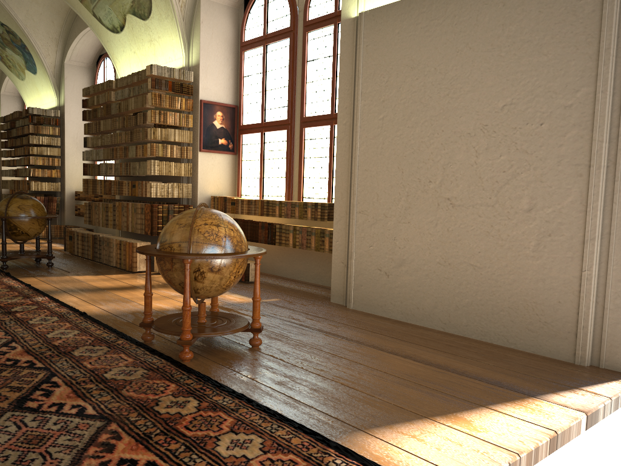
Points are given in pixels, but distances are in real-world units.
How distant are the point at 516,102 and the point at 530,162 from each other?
65cm

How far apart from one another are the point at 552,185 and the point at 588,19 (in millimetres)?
1561

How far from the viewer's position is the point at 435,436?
3524mm

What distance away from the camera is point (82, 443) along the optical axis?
321cm

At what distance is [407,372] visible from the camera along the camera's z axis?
189 inches

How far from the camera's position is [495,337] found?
586 centimetres

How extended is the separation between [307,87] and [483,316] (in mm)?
5347

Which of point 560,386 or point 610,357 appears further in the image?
point 610,357

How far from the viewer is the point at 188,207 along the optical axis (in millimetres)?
10423

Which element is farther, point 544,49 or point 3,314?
point 3,314

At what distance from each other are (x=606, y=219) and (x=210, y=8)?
8349mm

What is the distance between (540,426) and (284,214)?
19.5 ft

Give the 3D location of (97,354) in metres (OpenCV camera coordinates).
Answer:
(-1.96, 1.02, 4.95)

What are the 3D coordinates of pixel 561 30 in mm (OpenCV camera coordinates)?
(2442, -2069, 5222)

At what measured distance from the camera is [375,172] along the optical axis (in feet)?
23.1

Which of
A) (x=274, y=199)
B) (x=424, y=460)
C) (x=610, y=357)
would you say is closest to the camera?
(x=424, y=460)

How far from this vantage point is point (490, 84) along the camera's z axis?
19.0 feet

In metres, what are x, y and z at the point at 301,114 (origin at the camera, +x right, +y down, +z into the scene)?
(-0.17, -2.28, 9.49)

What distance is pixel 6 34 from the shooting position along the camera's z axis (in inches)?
628

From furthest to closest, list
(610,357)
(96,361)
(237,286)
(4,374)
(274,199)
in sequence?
1. (274,199)
2. (237,286)
3. (610,357)
4. (96,361)
5. (4,374)

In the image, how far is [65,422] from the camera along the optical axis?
3.49 metres

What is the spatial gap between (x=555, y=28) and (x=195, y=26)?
7.26 m
